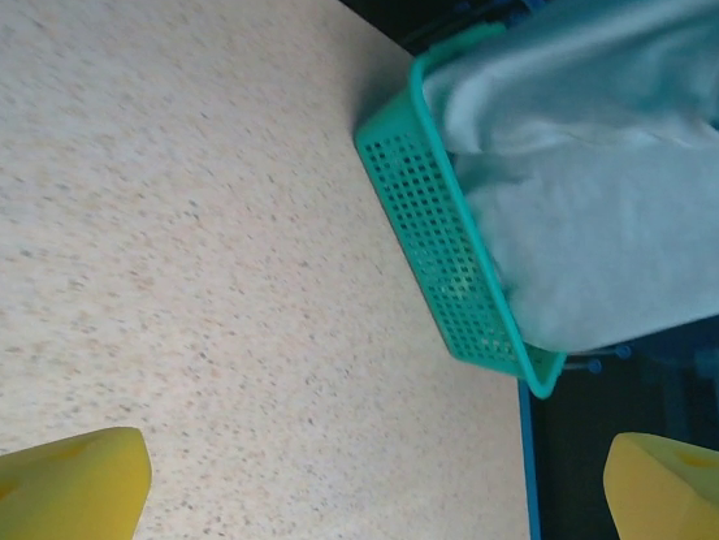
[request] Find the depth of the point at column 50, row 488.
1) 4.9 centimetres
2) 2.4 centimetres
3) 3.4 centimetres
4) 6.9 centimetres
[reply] 4) 6.9 centimetres
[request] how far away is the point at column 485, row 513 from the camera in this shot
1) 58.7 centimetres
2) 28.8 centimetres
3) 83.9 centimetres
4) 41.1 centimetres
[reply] 1) 58.7 centimetres
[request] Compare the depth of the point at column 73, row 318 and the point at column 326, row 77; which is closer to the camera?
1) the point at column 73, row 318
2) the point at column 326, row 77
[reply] 1) the point at column 73, row 318
